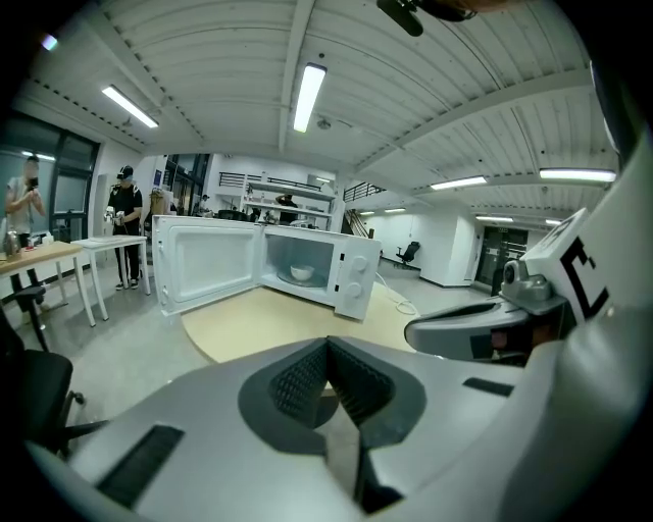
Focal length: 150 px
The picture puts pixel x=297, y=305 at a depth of 51.3 centimetres.
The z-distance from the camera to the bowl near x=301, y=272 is 59.0 centimetres.
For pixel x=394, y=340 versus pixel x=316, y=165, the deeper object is pixel x=316, y=165.
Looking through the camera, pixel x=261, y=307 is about 46.1 centimetres away.
